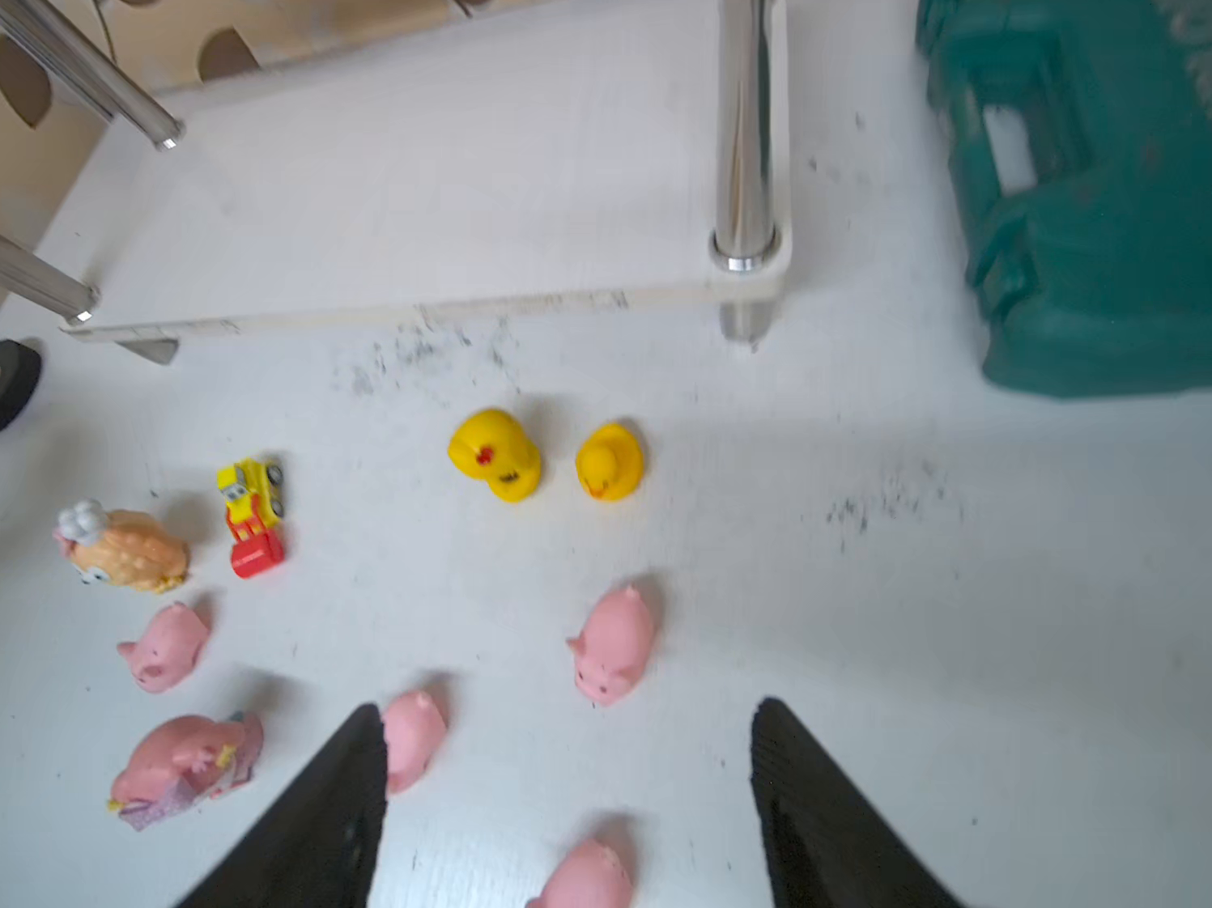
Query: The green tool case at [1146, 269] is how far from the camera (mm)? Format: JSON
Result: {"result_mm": 210}
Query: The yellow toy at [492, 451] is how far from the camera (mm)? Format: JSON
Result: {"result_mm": 286}
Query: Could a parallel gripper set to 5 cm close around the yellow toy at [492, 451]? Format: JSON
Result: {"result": true}
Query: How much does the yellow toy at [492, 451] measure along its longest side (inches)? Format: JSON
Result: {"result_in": 2.2}
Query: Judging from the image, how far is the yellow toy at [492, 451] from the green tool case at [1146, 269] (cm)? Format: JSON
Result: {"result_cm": 28.0}
